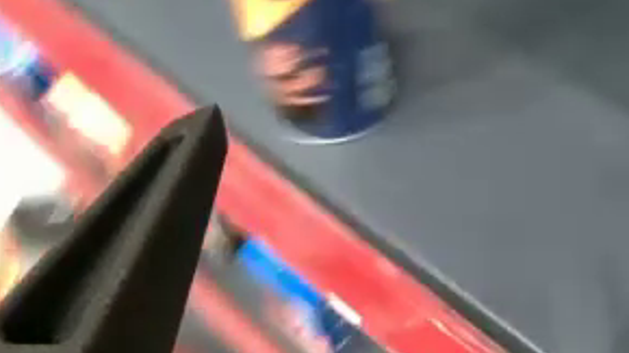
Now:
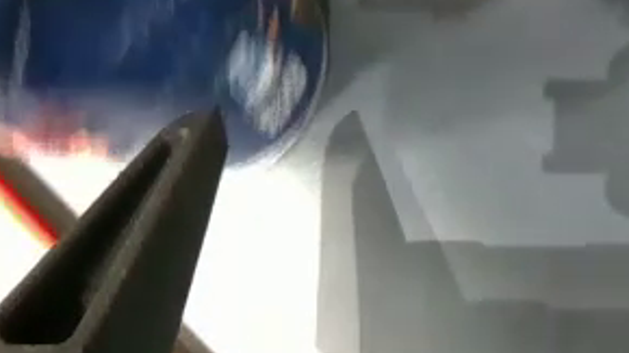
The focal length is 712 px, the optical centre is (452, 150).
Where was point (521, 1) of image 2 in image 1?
[462, 19]
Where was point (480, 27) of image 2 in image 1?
[441, 30]
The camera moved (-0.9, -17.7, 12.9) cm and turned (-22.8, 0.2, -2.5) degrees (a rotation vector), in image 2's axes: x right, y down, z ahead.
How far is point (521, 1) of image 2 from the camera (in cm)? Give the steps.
In image 1: (462, 19)
Lens distortion: small
Corrected for the turn = (462, 19) rotated by (22.8, -0.2, 2.5) degrees = (475, -316)
Shift in y = -316 - 1 = -317 px
Pixels from centre = -316 - 150 = -466 px
Depth = (focal length · move down - pixels from centre · move ahead) / shift = (712 · (-17.7) - (-466) · 12.9) / (-317) = (-12602.4 - (-6011.4)) / (-317) = -6591 / (-317) = 20.8 cm
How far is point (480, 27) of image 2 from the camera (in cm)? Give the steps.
In image 1: (441, 30)
Lens distortion: small
Corrected for the turn = (441, 30) rotated by (22.8, -0.2, 2.5) degrees = (450, -302)
Shift in y = -302 - 27 = -329 px
Pixels from centre = -302 - 150 = -452 px
Depth = (focal length · move down - pixels from centre · move ahead) / shift = (712 · (-17.7) - (-452) · 12.9) / (-329) = (-12602.4 - (-5830.8)) / (-329) = -6771.6 / (-329) = 20.6 cm
